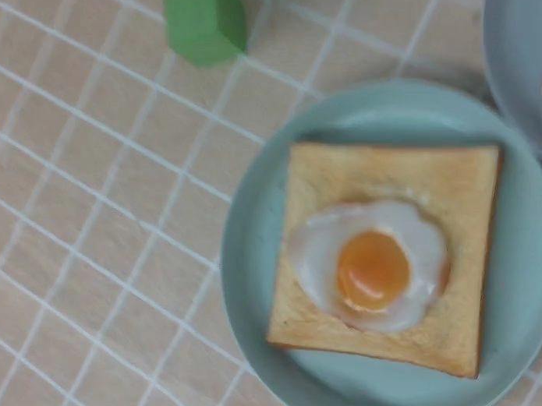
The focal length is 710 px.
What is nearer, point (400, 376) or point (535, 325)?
point (535, 325)

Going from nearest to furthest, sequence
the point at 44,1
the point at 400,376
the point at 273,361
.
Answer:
the point at 400,376 → the point at 273,361 → the point at 44,1

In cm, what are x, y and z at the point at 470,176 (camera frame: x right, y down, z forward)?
(10.1, -1.4, 35.3)

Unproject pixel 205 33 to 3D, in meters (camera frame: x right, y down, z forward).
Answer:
(-0.037, -0.097, 0.417)

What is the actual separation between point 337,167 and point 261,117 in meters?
0.070

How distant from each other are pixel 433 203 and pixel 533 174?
0.169 feet

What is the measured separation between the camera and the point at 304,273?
0.379 m

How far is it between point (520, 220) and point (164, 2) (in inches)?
9.54

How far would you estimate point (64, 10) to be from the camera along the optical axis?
515mm

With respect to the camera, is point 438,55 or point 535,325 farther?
point 438,55

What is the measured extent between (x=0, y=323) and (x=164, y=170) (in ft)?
0.521

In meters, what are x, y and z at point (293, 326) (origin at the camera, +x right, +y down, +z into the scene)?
(0.012, 0.067, 0.384)

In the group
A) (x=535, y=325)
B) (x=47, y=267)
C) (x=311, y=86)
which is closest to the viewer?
(x=535, y=325)

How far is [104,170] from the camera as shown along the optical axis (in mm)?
480

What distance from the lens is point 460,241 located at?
0.351 metres

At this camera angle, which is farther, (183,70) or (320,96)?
(183,70)

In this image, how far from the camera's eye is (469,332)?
342 millimetres

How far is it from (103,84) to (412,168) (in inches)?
9.06

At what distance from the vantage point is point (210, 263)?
0.433 meters

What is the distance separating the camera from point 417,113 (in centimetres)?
38.2

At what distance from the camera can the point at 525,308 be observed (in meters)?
0.344

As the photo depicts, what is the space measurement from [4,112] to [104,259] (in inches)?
5.55

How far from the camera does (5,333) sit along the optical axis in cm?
49.2
